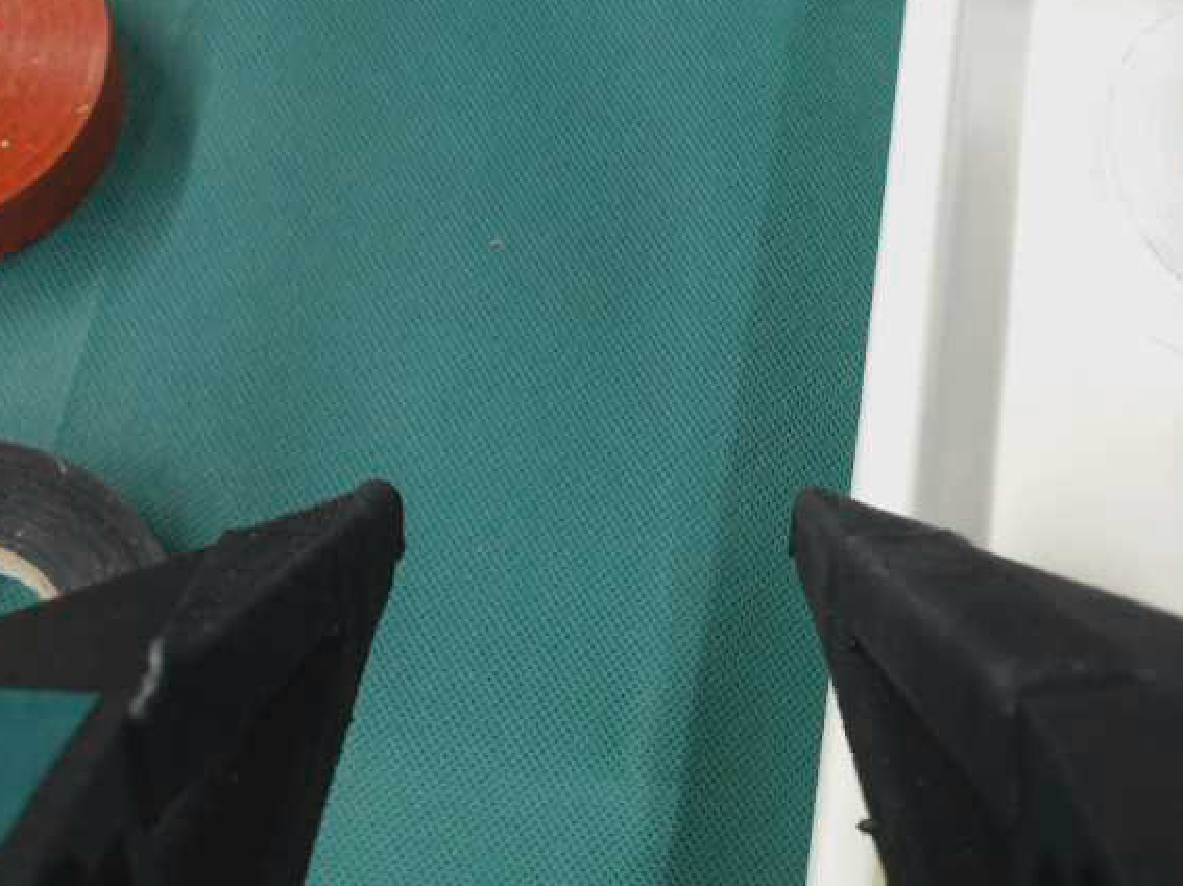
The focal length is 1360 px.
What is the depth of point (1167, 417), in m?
0.277
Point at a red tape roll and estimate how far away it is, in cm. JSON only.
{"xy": [46, 96], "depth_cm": 23.2}
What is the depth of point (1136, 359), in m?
0.279
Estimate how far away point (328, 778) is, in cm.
12.7
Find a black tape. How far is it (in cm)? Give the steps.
Position in the image: (42, 513)
Endpoints: (36, 590), (78, 468)
Size in pixels = √((78 - 36)² + (590 - 468)²) = 129 px
True size ≈ 2.0 cm
Distance from the camera = focal length · true size / size in pixels = 1360 · 2.0 / 129 = 21.1 cm
